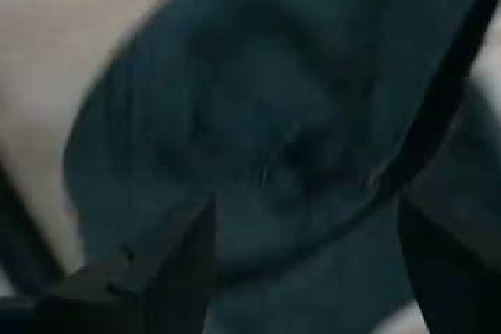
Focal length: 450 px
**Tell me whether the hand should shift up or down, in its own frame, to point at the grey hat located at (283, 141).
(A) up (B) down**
B

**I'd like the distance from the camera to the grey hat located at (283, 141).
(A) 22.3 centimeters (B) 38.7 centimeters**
A

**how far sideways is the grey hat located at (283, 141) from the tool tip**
Left by 0.5 centimeters

